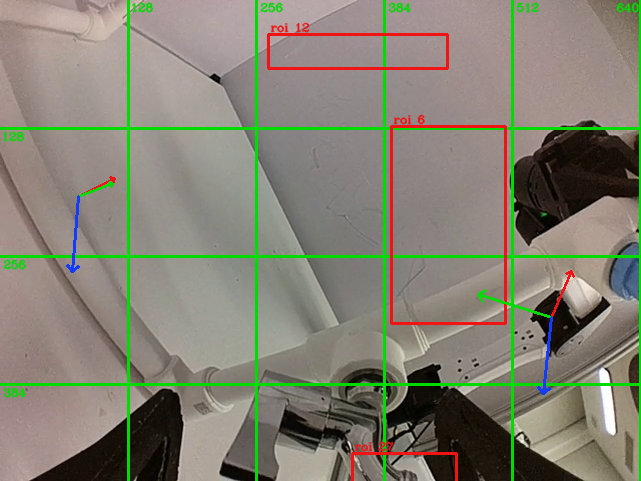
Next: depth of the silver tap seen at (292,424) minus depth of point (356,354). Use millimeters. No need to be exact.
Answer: -40
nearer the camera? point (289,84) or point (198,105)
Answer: point (198,105)
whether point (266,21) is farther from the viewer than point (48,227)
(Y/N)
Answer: Y.
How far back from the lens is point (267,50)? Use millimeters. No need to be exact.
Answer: 735
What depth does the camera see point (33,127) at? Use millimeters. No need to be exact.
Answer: 196
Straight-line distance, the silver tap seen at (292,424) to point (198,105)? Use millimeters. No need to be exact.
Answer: 551
